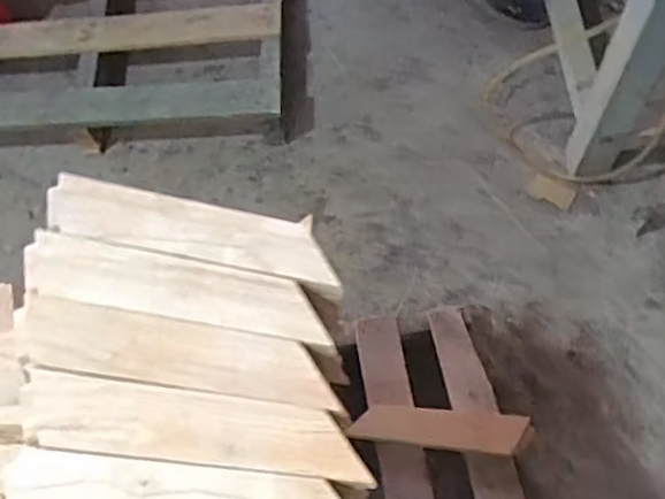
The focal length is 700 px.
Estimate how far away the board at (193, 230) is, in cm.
65.3
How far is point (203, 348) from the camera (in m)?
0.596
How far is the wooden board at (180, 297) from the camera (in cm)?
63.1
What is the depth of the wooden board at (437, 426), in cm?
115.5
